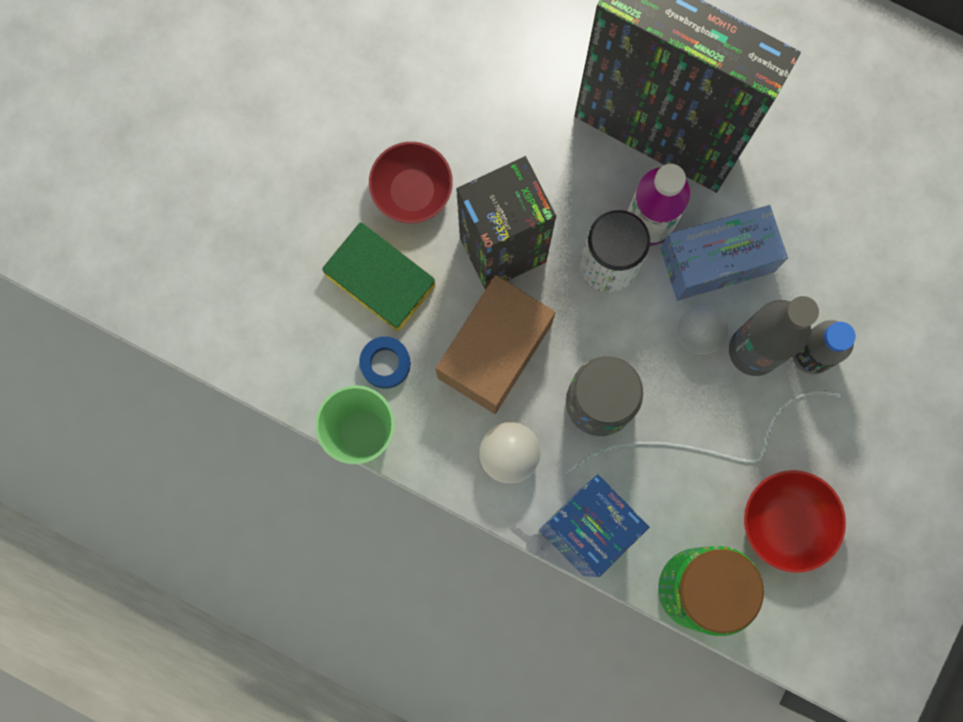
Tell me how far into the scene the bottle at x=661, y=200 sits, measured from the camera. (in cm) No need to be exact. 139
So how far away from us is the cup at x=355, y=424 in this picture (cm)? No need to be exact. 150
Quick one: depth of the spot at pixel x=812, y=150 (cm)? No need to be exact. 155
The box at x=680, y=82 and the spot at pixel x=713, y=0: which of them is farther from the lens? spot at pixel x=713, y=0
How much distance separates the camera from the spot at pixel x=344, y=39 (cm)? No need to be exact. 157
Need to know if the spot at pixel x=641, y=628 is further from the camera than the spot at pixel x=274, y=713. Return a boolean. True
